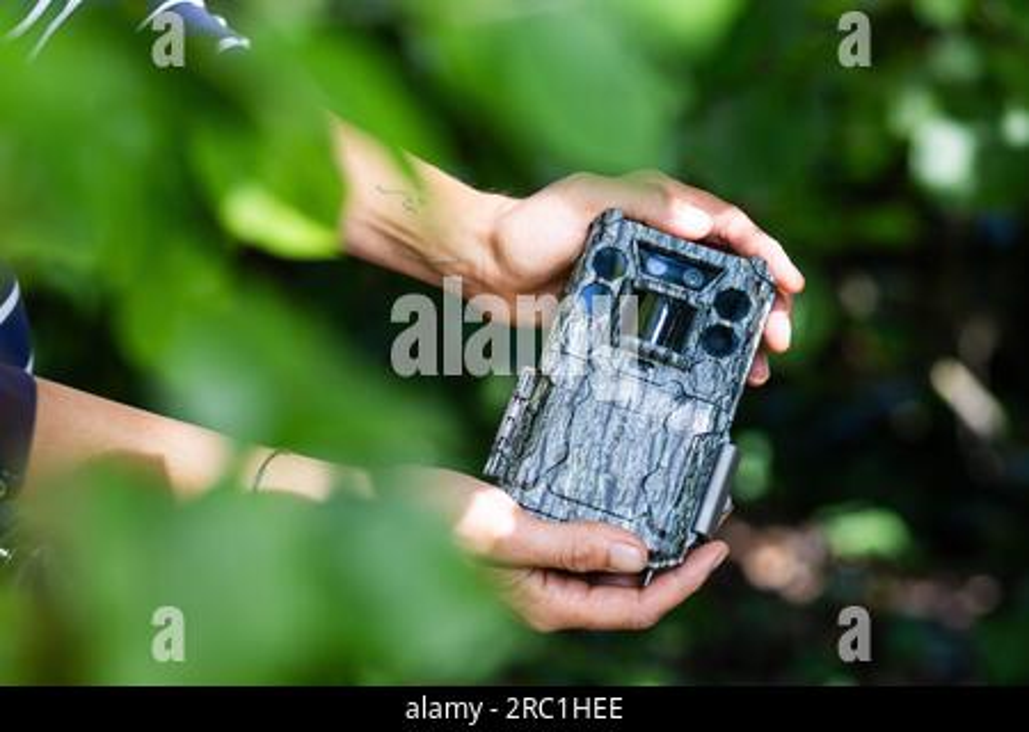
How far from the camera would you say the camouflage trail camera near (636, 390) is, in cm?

112.8 centimetres

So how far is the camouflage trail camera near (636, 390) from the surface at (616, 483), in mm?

41 millimetres

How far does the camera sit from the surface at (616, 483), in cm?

113.8 centimetres

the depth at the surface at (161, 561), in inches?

25.4 inches

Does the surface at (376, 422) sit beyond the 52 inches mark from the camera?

no

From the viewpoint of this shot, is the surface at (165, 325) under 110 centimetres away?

yes

